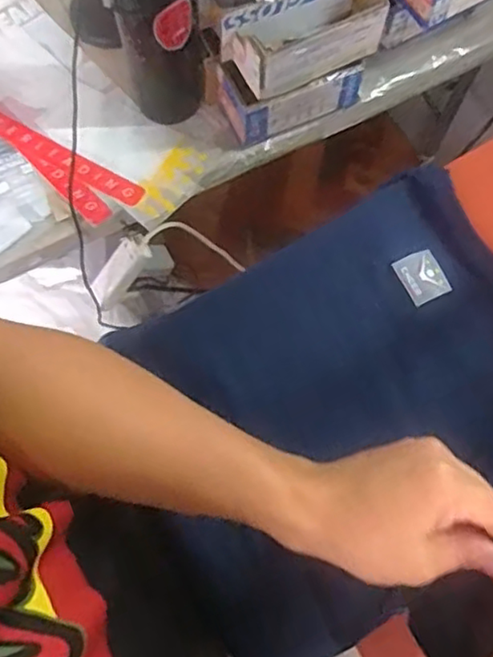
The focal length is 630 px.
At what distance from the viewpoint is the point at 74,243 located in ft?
2.426

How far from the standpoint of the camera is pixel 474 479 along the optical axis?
361 mm

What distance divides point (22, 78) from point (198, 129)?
234 mm

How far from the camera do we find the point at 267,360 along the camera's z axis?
0.546 m

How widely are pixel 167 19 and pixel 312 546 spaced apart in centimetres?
49.2

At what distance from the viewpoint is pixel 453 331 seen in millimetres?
535

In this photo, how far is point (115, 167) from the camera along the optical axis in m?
0.735

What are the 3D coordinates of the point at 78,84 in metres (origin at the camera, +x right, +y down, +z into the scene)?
(-0.208, -0.306, 0.768)

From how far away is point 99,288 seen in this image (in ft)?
2.765

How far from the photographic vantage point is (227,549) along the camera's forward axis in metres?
0.494

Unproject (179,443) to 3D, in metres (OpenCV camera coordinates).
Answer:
(-0.037, 0.063, 0.370)

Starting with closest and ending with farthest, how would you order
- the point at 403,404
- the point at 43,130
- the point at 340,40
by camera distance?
the point at 403,404 → the point at 340,40 → the point at 43,130

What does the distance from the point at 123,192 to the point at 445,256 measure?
38.4cm

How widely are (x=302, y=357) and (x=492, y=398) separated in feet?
0.512

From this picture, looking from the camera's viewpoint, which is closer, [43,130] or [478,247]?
[478,247]

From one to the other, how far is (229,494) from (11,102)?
621 mm

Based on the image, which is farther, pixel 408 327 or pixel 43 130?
pixel 43 130

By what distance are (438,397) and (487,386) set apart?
40 millimetres

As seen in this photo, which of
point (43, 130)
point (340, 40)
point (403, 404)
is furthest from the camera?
point (43, 130)

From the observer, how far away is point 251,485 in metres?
0.369

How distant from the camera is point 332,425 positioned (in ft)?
1.725

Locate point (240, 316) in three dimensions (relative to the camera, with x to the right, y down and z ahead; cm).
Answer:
(-0.4, -1.3, 55.3)

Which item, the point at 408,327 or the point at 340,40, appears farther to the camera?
the point at 340,40
